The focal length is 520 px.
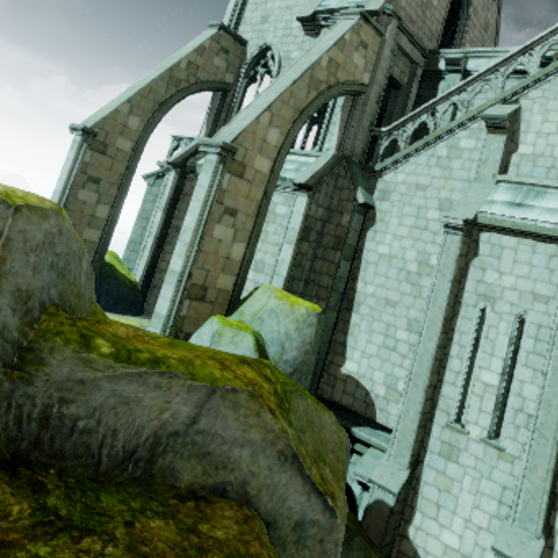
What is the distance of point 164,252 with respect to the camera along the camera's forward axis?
821 inches

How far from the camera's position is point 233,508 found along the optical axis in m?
6.38

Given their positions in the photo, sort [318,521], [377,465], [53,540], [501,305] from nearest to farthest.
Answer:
[53,540], [318,521], [501,305], [377,465]

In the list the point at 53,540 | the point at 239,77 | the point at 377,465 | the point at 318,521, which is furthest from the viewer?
the point at 239,77

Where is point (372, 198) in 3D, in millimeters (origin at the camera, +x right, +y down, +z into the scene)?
(3037, -2629, 16551)

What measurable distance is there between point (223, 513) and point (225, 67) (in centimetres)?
1838

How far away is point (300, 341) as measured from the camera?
13.4m

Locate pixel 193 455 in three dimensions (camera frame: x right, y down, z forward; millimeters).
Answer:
(-911, 1935, 6543)

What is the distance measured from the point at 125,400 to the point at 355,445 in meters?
9.68

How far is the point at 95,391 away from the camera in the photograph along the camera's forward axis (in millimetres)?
6290

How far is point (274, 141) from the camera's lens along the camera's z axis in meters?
14.2

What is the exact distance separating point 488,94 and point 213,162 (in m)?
10.4

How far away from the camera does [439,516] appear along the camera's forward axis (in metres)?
12.8

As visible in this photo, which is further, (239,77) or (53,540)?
(239,77)

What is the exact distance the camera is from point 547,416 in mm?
11095

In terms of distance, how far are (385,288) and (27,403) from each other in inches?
450

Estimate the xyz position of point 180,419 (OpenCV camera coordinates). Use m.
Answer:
(-1.07, 1.54, 6.55)

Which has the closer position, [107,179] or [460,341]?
[460,341]

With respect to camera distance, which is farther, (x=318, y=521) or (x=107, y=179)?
(x=107, y=179)

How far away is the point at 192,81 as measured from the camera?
1989cm

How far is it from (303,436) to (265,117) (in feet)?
29.4

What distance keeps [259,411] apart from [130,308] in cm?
1421

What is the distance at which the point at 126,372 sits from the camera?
21.1 ft
